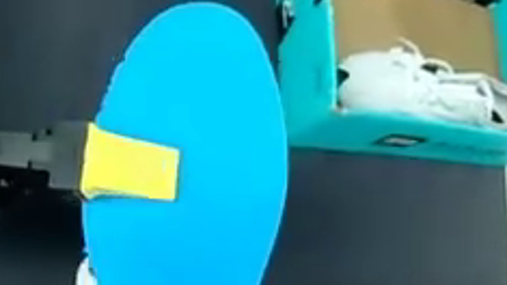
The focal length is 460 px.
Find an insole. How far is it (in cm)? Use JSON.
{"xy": [177, 264], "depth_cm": 19.0}
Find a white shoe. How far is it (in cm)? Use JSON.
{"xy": [402, 80], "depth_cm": 51.1}
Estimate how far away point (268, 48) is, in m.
0.57
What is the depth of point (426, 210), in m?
0.59
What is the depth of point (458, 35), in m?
0.63
